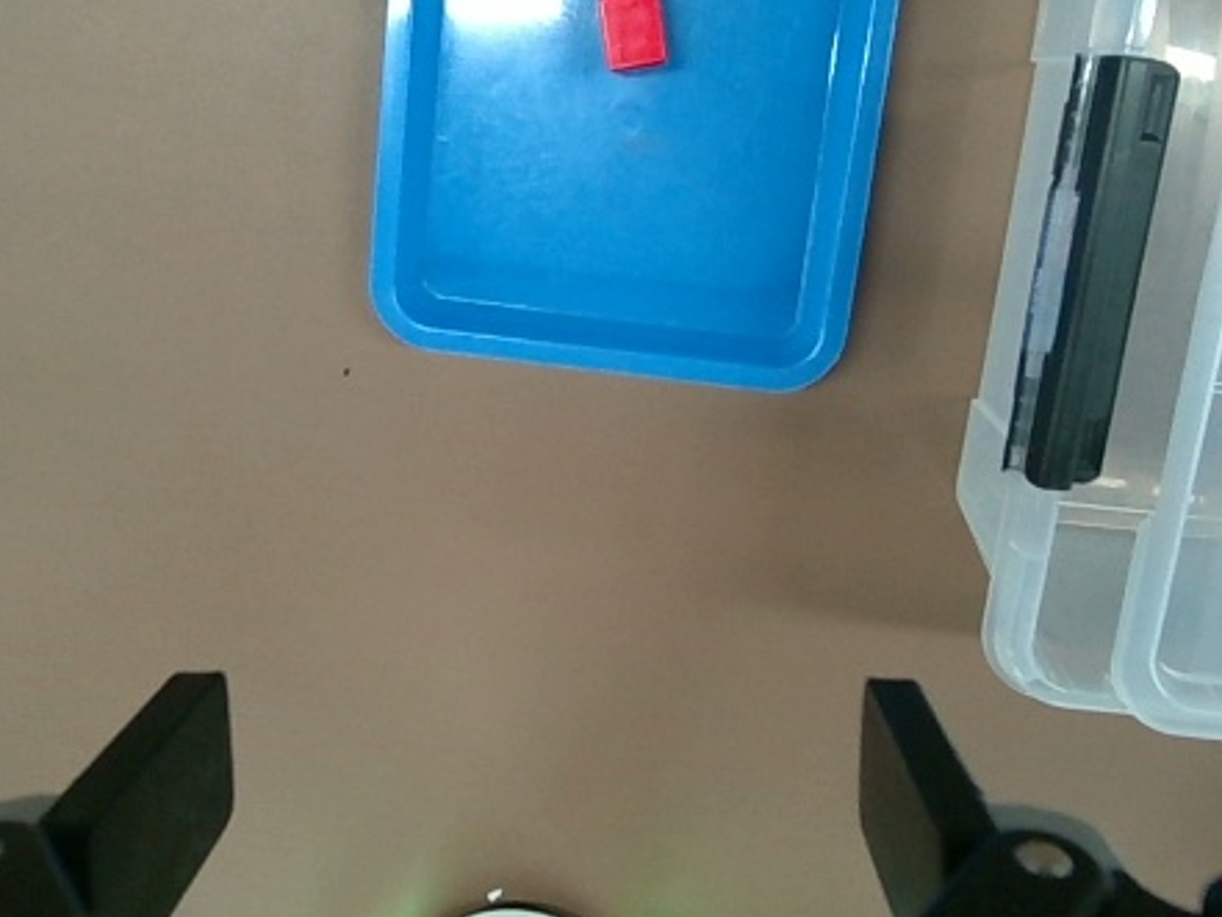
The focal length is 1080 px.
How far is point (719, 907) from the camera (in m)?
0.705
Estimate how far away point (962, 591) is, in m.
0.649
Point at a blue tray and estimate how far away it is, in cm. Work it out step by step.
Position in the image: (444, 76)
Opposite edges: (389, 24), (891, 75)
Size in the image = √((891 - 389)² + (75 - 24)²) = 505 px
Actual size ≈ 26.6 cm
Distance from the camera = focal length × actual size / size in the image = 1080 × 26.6 / 505 = 56.9 cm
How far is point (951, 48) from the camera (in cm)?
58.2
